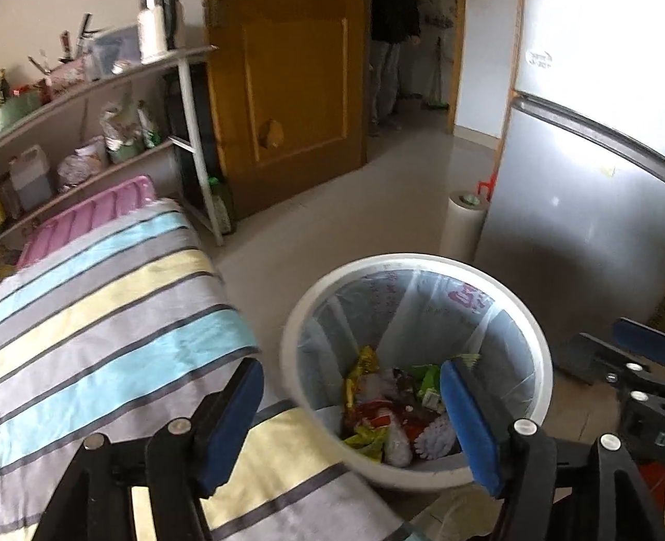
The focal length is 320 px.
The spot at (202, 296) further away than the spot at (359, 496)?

Yes.

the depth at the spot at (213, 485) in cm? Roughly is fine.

6 centimeters.

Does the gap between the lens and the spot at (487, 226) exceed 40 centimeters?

Yes.

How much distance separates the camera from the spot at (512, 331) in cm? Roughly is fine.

29 centimeters.

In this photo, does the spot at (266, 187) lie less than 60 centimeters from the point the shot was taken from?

No.

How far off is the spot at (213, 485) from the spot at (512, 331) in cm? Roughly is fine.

31 centimeters.

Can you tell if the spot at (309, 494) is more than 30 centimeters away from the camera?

No.

